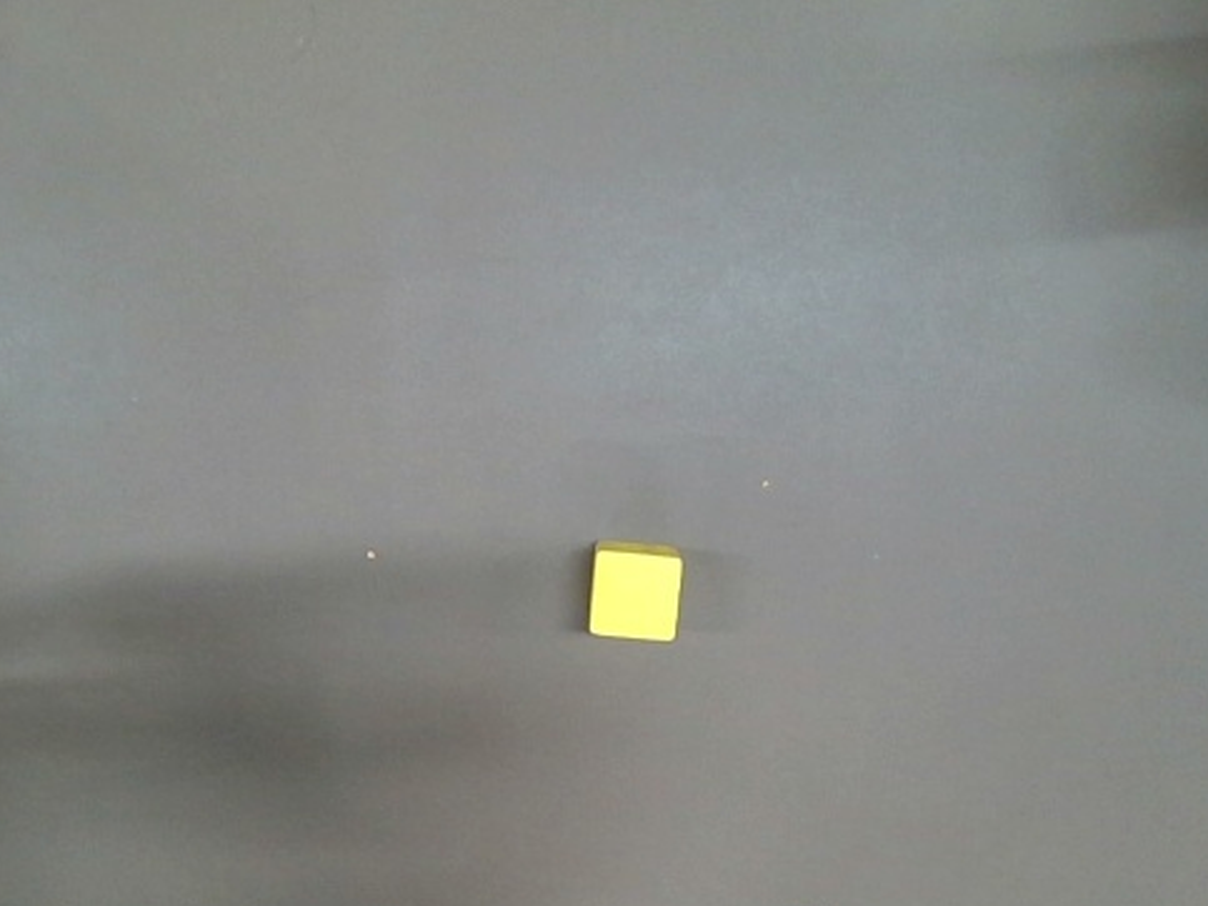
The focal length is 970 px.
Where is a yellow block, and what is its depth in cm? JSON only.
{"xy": [636, 594], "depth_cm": 56.1}
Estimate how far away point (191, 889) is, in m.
0.656
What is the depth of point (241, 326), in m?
0.583
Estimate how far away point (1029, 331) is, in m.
0.567
